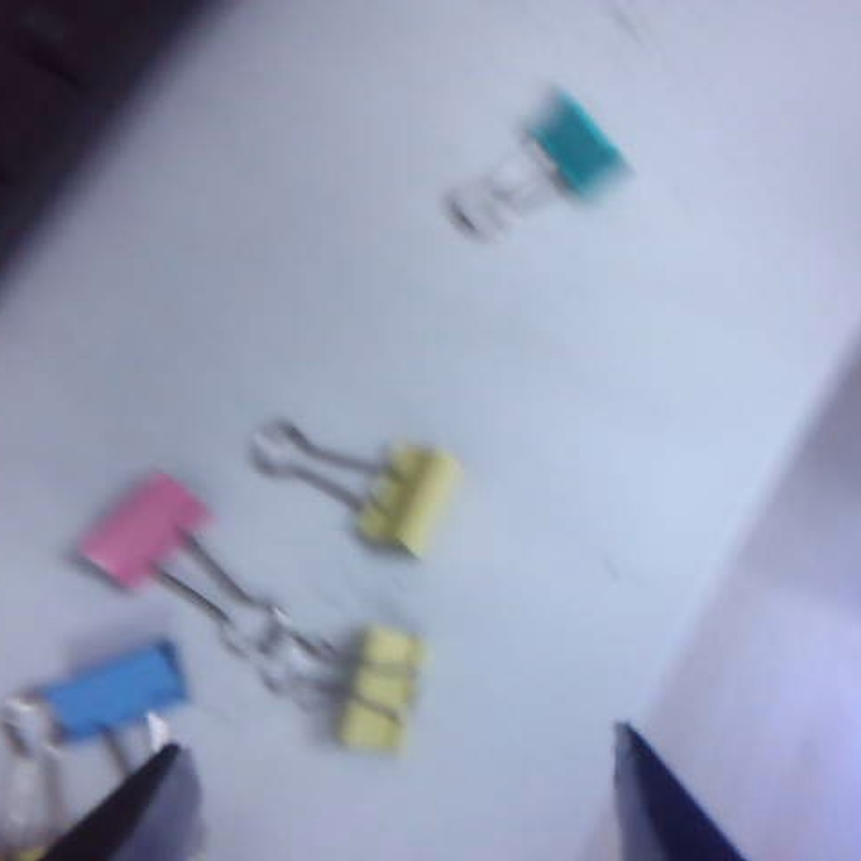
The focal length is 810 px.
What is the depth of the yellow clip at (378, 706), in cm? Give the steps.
Physical size ≈ 2.7 cm
Opposite edges: (368, 748), (397, 629)
Size in the image = sqrt((397 - 368)^2 + (748 - 629)^2) = 122 px
Depth = focal length * physical size / size in the image = 810 * 2.7 / 122 = 17.9 cm
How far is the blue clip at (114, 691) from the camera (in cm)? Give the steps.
Physical size ≈ 1.4 cm
Opposite edges: (104, 664), (127, 723)
Size in the image = sqrt((127 - 104)^2 + (723 - 664)^2) = 63 px
Depth = focal length * physical size / size in the image = 810 * 1.4 / 63 = 18.0 cm
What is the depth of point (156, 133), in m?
0.233
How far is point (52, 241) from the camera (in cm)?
22.1
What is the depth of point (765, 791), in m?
0.244
